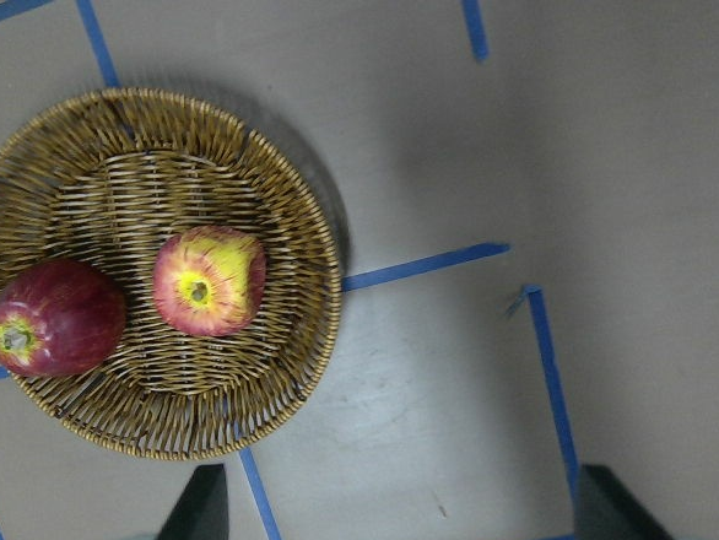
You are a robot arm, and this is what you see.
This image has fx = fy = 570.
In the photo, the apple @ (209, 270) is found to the left of the gripper.
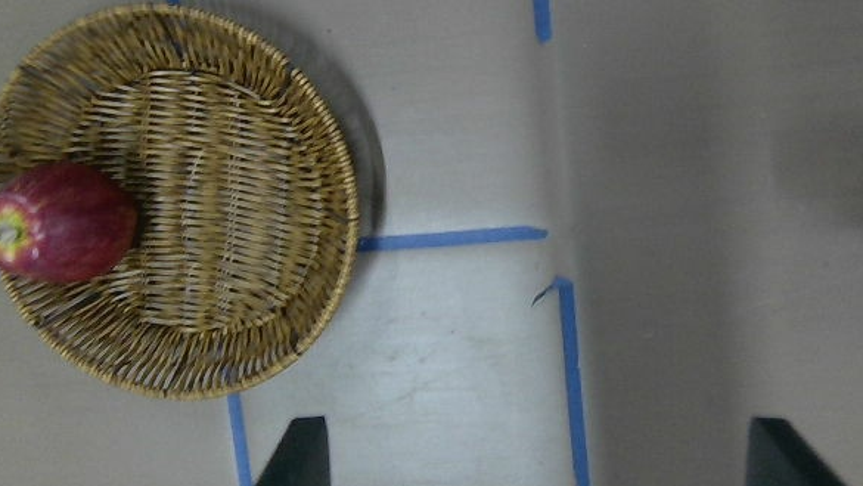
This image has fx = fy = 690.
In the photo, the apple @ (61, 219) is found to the left of the gripper.
